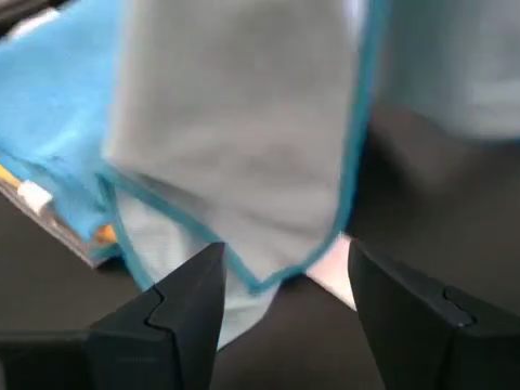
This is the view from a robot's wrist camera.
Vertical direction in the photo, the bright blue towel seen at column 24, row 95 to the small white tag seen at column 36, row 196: down.
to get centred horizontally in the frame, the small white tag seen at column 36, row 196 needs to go right.
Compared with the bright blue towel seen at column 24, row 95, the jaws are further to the right in the image.
